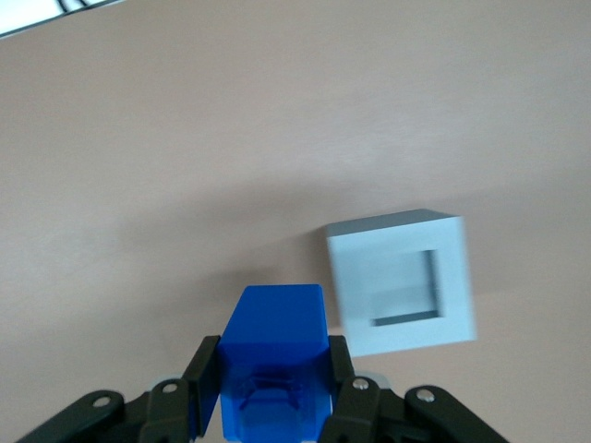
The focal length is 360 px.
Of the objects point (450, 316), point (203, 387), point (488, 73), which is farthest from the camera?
point (488, 73)

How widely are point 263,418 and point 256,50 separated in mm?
295

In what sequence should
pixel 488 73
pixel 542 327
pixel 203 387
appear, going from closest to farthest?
pixel 203 387 → pixel 488 73 → pixel 542 327

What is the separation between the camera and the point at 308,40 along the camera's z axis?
1.031 feet

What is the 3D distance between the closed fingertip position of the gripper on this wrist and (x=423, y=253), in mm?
145

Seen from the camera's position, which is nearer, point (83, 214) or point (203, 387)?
point (203, 387)

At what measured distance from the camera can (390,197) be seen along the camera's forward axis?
1.074 ft

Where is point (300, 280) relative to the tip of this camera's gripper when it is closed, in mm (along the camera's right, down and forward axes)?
(11, 2, 183)

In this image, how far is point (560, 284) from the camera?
13.02 inches

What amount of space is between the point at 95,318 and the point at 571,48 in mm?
505

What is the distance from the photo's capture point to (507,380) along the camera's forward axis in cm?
34.2

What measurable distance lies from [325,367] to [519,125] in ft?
0.971

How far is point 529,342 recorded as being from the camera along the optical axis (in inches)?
13.28

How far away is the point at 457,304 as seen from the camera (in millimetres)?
253

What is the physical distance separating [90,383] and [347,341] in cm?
27.5

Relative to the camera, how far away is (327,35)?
313 mm

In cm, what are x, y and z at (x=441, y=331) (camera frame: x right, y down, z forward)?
(10.3, 8.0, 25.6)

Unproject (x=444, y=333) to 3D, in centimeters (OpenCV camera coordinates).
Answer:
(10.5, 8.1, 25.6)

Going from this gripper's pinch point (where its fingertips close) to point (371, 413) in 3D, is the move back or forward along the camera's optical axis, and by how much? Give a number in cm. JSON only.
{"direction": "back", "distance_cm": 6.4}

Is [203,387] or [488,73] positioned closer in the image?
[203,387]

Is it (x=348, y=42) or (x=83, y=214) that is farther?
(x=83, y=214)

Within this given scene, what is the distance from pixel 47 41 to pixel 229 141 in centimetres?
18.8

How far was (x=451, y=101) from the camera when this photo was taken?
31.6 cm

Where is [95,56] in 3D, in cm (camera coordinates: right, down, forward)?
(-18.6, -15.1, 32.1)

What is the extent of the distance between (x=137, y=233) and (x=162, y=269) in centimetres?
4.2

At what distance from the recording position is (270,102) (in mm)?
321

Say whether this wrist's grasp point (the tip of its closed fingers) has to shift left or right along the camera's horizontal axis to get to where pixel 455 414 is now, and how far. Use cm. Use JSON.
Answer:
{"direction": "right", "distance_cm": 5.0}
